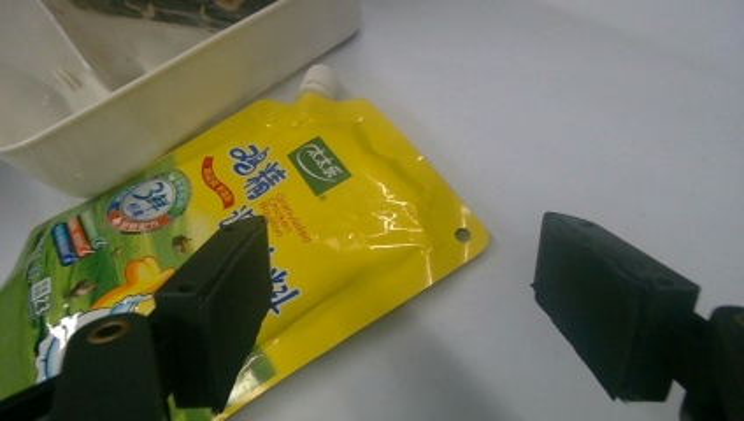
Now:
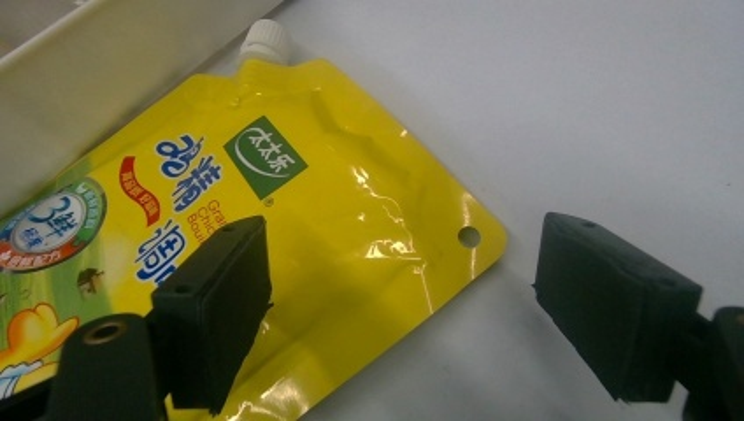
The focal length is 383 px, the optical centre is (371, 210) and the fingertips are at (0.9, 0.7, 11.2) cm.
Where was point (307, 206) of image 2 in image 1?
[350, 204]
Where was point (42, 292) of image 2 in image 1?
[147, 248]
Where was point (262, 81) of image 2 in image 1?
[317, 110]
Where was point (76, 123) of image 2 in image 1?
[169, 127]
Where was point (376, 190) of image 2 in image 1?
[399, 196]
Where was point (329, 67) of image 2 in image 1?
[368, 105]
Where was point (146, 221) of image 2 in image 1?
[223, 205]
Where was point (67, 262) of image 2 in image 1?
[163, 229]
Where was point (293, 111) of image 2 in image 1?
[340, 135]
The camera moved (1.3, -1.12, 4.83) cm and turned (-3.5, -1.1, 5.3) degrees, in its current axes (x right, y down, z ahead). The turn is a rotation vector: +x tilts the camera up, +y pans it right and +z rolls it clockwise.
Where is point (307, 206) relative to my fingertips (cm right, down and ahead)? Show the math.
In image 1: (350, 204)
Lens distortion: small
With the camera's turn undone = (350, 204) rotated by (3.5, 1.1, -5.3) degrees = (356, 182)
Disparity in x = 356 - 307 = 49 px
Pixels from centre = 356 - 371 = -15 px
Depth = (focal length · move right - pixels from centre · move ahead) / disparity = (383 · 1.3 - (-15) · 4.83) / 49 = (497.9 - (-72.45)) / 49 = 570.35 / 49 = 11.6 cm
Right of the camera = (x - centre x) · depth / focal length = (307 - 371) · 11.6 / 383 = -1.9 cm
Down from the camera = (y - centre y) · depth / focal length = (206 - 210) · 11.6 / 383 = -0.1 cm
From the fingertips = (right, down, depth) - fingertips = (-1.9, -0.1, 11.6) - (0.9, 0.7, 11.2) = (-2.8, -0.8, 0.4) cm
Between the fingers? maybe
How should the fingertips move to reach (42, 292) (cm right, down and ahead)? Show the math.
In image 1: (147, 248)
Lens distortion: small
With the camera's turn undone = (147, 248) rotated by (3.5, 1.1, -5.3) degrees = (161, 244)
Disparity in x = 161 - 42 = 119 px
Pixels from centre = 161 - 371 = -210 px
Depth = (focal length · move right - pixels from centre · move ahead) / disparity = (383 · 1.3 - (-210) · 4.83) / 119 = (497.9 - (-1014.3)) / 119 = 1512.2 / 119 = 12.7 cm
Right of the camera = (x - centre x) · depth / focal length = (42 - 371) · 12.7 / 383 = -10.9 cm
Down from the camera = (y - centre y) · depth / focal length = (292 - 210) · 12.7 / 383 = 2.7 cm
From the fingertips = (right, down, depth) - fingertips = (-10.9, 2.7, 12.7) - (0.9, 0.7, 11.2) = (-11.8, 2.0, 1.5) cm
Between the fingers? no
